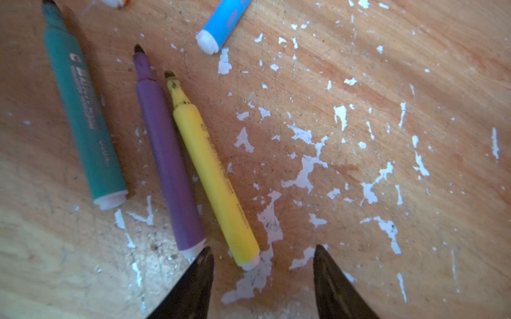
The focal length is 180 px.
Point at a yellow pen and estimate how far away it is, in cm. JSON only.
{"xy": [213, 177], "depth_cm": 10.6}
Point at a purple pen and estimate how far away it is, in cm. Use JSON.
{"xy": [165, 154], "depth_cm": 10.4}
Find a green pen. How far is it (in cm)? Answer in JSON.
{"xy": [82, 116], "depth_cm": 9.7}
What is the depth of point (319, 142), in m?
0.136
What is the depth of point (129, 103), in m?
0.115
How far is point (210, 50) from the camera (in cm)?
12.2
